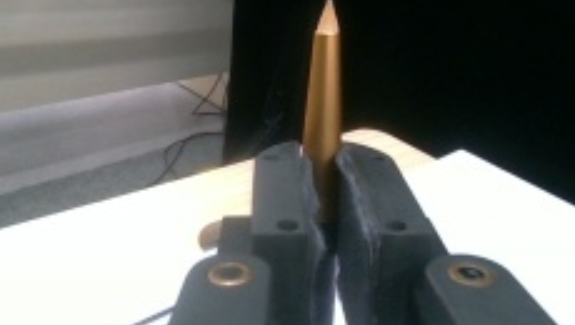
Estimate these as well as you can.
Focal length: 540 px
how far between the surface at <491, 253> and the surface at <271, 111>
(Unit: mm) Around 1077 mm
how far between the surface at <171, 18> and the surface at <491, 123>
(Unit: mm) Around 905 mm
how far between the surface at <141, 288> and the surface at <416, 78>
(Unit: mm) Around 1074 mm
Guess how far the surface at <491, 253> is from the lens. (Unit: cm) Around 36.2 cm
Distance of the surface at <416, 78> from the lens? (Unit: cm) Around 125.3 cm
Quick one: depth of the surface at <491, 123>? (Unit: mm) Around 1147 mm
